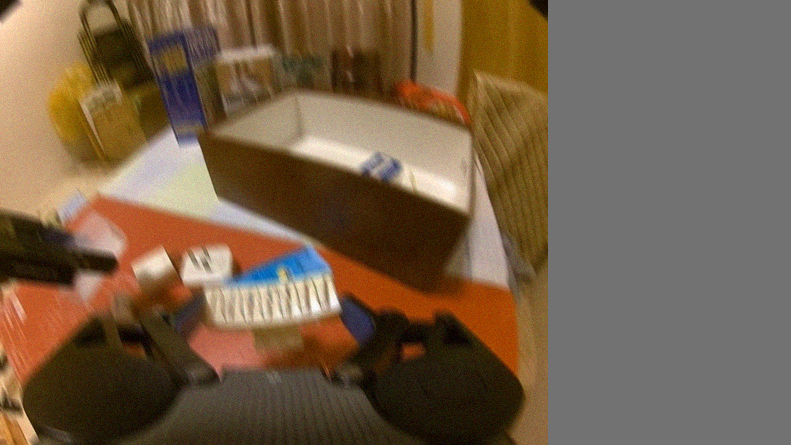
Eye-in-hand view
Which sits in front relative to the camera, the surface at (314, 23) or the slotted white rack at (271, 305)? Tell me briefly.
The closer one is the slotted white rack at (271, 305).

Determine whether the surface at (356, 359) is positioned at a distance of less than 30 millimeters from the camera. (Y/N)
N

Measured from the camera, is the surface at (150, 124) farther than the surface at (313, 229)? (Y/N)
Y

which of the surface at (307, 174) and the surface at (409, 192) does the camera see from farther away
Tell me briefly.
The surface at (307, 174) sits farther back.

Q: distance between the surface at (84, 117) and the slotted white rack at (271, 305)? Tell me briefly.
Around 1590 millimeters.

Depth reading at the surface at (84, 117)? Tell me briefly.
Estimated at 1047 millimeters.

